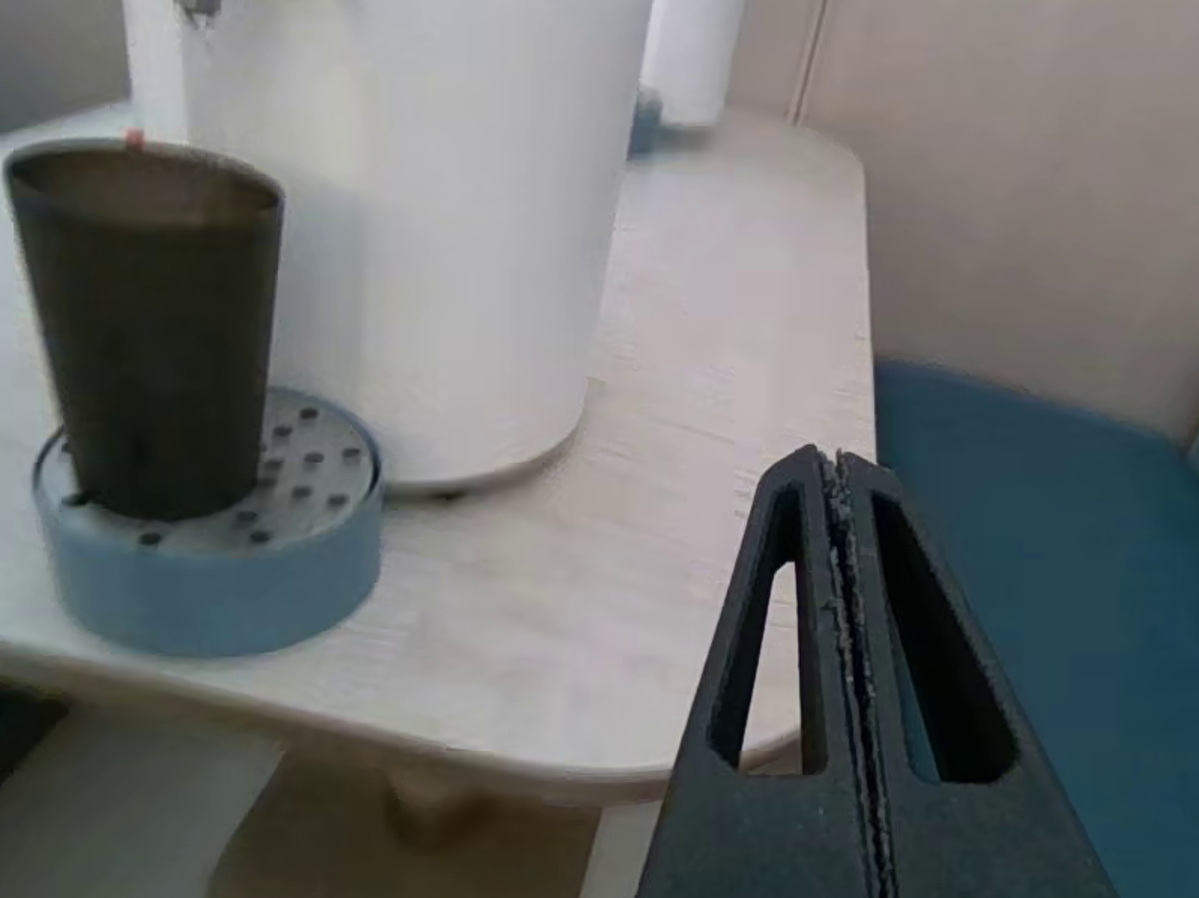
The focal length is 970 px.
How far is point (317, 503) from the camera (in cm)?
37.1
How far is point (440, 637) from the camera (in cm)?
39.4
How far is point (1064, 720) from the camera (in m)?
0.904
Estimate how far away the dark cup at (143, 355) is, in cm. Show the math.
Actual size: about 12.5 cm
Edge pixels: (143, 147), (143, 518)
Size in the image = 518 - 147 = 371 px
Depth = focal length * actual size / size in the image = 970 * 12.5 / 371 = 32.7 cm
